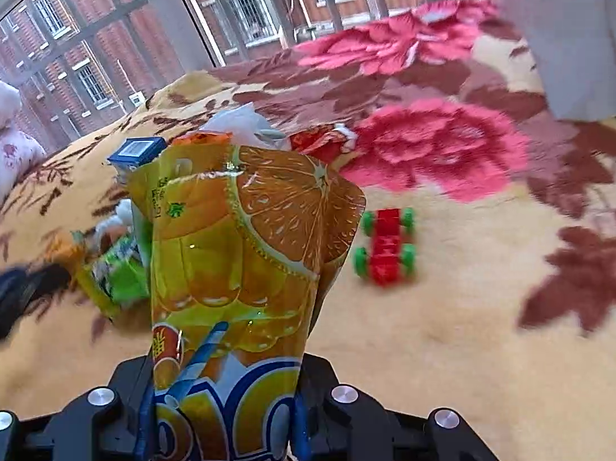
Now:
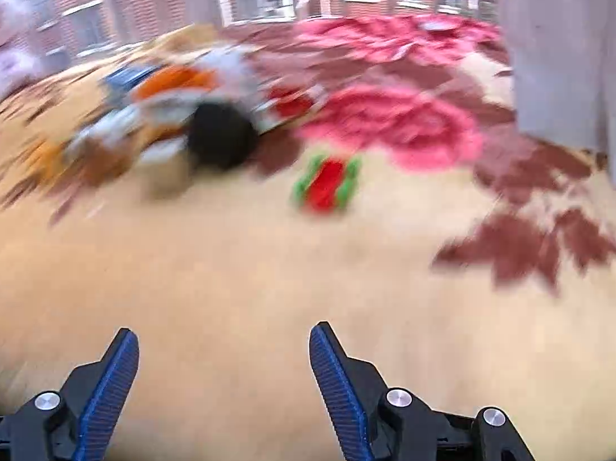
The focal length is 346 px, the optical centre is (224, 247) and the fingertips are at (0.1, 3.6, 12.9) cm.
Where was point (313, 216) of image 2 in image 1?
[382, 291]
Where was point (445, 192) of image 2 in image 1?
[506, 219]
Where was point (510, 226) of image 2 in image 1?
[580, 244]
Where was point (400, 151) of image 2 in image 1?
[448, 178]
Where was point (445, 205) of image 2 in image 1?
[512, 237]
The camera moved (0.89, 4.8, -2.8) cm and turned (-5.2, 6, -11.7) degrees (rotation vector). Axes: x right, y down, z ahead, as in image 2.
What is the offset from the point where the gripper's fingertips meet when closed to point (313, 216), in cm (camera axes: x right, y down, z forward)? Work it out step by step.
Same point in image 1: (382, 291)
Lens distortion: too large to triangulate
Estimated depth ≈ 24.0 cm
Right of the camera ≈ 6.4 cm
Down from the camera ≈ -2.3 cm
From the fingertips = (right, down, depth) - fingertips = (6.4, -2.3, 24.0) - (0.1, 3.6, 12.9) = (6.3, -5.9, 11.1) cm
Would the fingertips close on that exact spot? no
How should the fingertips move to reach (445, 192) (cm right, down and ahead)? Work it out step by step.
Same point in image 1: (506, 219)
Lens distortion: too large to triangulate
Estimated depth ≈ 24.1 cm
Right of the camera ≈ 18.2 cm
Down from the camera ≈ -4.6 cm
From the fingertips = (right, down, depth) - fingertips = (18.2, -4.6, 24.1) - (0.1, 3.6, 12.9) = (18.1, -8.2, 11.2) cm
Would the fingertips close on that exact spot? no
